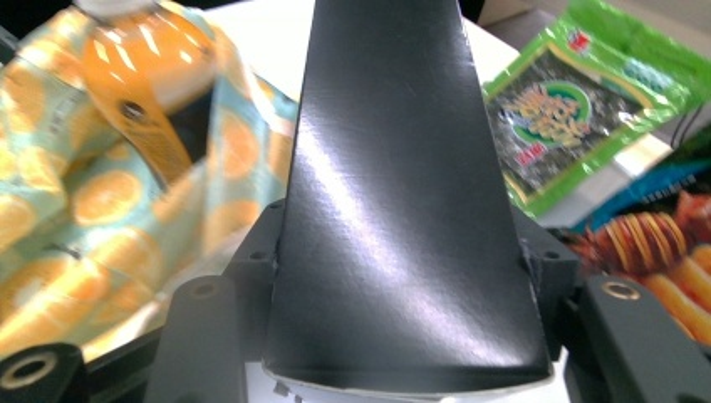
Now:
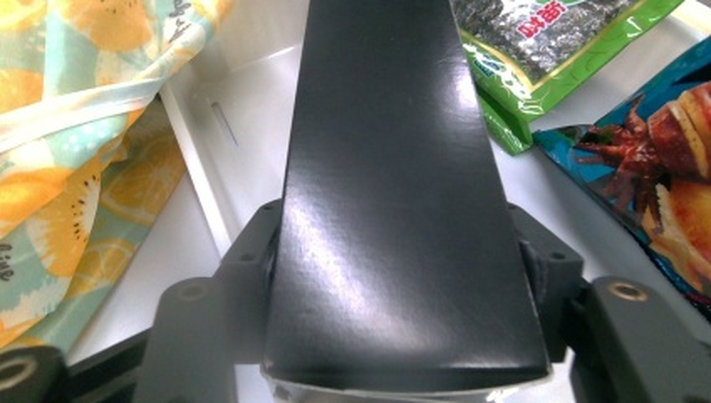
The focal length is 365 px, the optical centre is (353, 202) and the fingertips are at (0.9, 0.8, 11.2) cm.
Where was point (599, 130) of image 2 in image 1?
[570, 235]
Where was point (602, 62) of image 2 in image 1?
[570, 187]
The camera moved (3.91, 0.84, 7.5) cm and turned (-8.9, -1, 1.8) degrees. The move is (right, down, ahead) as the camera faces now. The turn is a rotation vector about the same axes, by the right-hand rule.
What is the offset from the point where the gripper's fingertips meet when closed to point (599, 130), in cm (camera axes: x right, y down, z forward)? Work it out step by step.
Same point in image 1: (570, 235)
Lens distortion: small
Without the rotation = (570, 235) rotated by (8.9, 1, -1.8) degrees = (579, 171)
Shift in y = 171 - 130 = 41 px
Pixels from centre = 171 - 202 = -31 px
Depth = (focal length * move down - pixels from centre * move ahead) / shift = (365 * 0.84 - (-31) * 7.5) / 41 = (306.6 - (-232.5)) / 41 = 539.1 / 41 = 13.1 cm
Right of the camera = (x - centre x) * depth / focal length = (599 - 353) * 13.1 / 365 = 8.8 cm
Down from the camera = (y - centre y) * depth / focal length = (130 - 202) * 13.1 / 365 = -2.6 cm
Offset = (right, down, depth) - fingertips = (8.8, -2.6, 13.1) - (0.9, 0.8, 11.2) = (7.9, -3.4, 1.9) cm
Is that point where the fingertips would close? no
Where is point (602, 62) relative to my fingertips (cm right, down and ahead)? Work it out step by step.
Same point in image 1: (570, 187)
Lens distortion: small
Without the rotation = (570, 187) rotated by (8.9, 1, -1.8) degrees = (582, 122)
Shift in y = 122 - 62 = 60 px
Pixels from centre = 122 - 202 = -80 px
Depth = (focal length * move down - pixels from centre * move ahead) / shift = (365 * 0.84 - (-80) * 7.5) / 60 = (306.6 - (-600)) / 60 = 906.6 / 60 = 15.1 cm
Right of the camera = (x - centre x) * depth / focal length = (602 - 353) * 15.1 / 365 = 10.3 cm
Down from the camera = (y - centre y) * depth / focal length = (62 - 202) * 15.1 / 365 = -5.8 cm
Offset = (right, down, depth) - fingertips = (10.3, -5.8, 15.1) - (0.9, 0.8, 11.2) = (9.4, -6.6, 3.9) cm
Is that point where the fingertips would close? no
